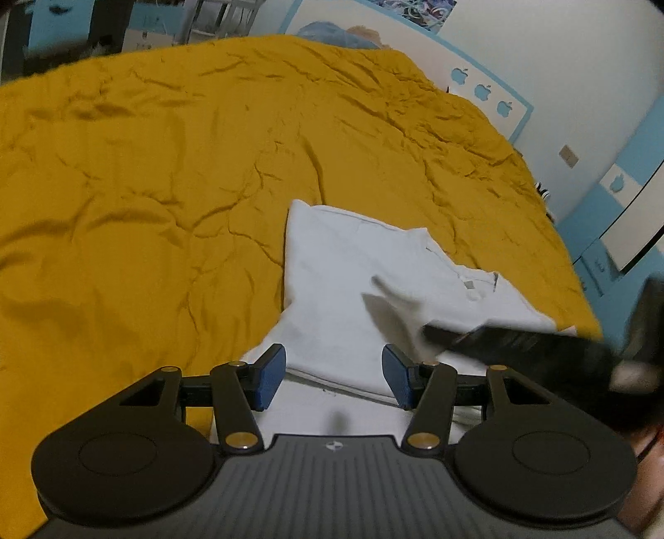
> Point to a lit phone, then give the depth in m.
Not visible.
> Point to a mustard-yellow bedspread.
column 145, row 186
